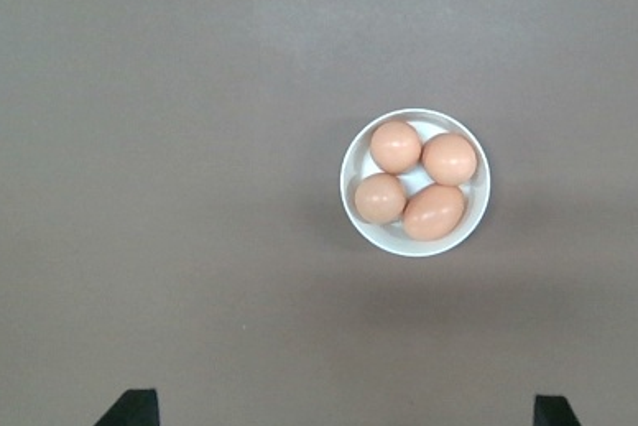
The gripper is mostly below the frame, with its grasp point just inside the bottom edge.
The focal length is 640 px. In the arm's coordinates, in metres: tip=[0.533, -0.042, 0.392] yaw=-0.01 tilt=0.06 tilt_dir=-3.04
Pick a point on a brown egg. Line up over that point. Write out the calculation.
Brown egg: pixel (434, 209)
Spot straight below the gripper: (403, 196)
Offset right in the picture ≈ 0.025 m
Offset up in the picture ≈ -0.010 m
Picture right, in the arm's axes = (cos(yaw), sin(yaw)) = (cos(-0.01), sin(-0.01)) = (1.000, -0.010)
Picture up, in the arm's axes = (-sin(yaw), cos(yaw)) = (0.010, 1.000)
Move = offset right · picture right + offset up · picture up = 0.025 · (1.000, -0.010) + (-0.010) · (0.010, 1.000) = (0.025, -0.010) m
Goal = tip + move = (0.533, -0.042) + (0.025, -0.010) = (0.558, -0.052) m
Distance to move = √(0.025² + (-0.010)²) = 0.027 m
Already lined up (within 0.02 m)? 0.027 ≥ 0.02, so no
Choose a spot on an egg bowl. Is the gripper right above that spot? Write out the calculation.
Egg bowl: pixel (428, 122)
Spot straight below the gripper: (403, 196)
Offset right in the picture ≈ 0.019 m
Offset up in the picture ≈ 0.058 m
Picture right, in the arm's axes = (cos(yaw), sin(yaw)) = (cos(-0.01), sin(-0.01)) = (1.000, -0.010)
Picture up, in the arm's axes = (-sin(yaw), cos(yaw)) = (0.010, 1.000)
Move = offset right · picture right + offset up · picture up = 0.019 · (1.000, -0.010) + 0.058 · (0.010, 1.000) = (0.020, 0.058) m
Goal = tip + move = (0.533, -0.042) + (0.020, 0.058) = (0.553, 0.016) m
Distance to move = √(0.020² + 0.058²) = 0.061 m
Lined up (within 0.02 m)? 0.061 ≥ 0.02, so no
